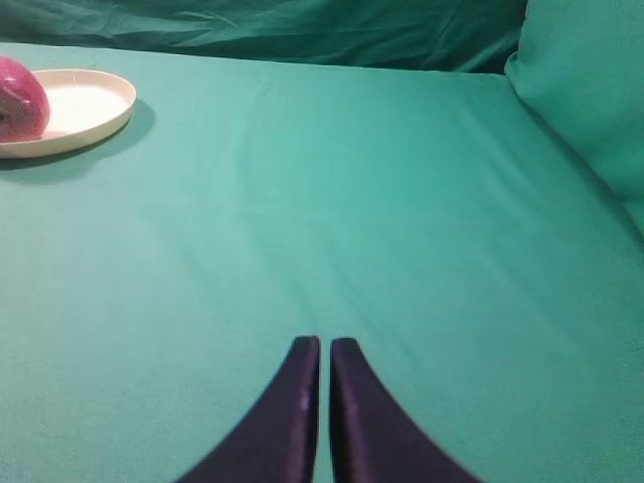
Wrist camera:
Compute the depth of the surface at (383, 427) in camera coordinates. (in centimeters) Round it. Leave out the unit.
8
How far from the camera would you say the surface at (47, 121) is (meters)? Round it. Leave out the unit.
0.41
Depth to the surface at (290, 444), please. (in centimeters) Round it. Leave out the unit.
7
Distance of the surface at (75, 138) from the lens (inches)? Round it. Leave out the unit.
16
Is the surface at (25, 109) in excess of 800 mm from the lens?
No.
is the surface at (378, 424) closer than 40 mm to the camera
No.
